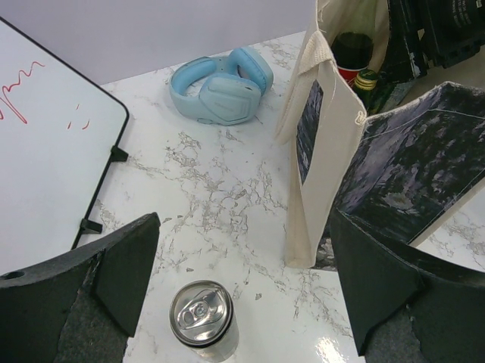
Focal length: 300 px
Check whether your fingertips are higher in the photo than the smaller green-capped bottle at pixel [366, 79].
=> No.
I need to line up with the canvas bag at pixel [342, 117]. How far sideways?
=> 70 millimetres to the right.
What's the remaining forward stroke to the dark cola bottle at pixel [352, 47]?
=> 322 millimetres.
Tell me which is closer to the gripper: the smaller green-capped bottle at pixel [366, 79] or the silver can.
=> The silver can.
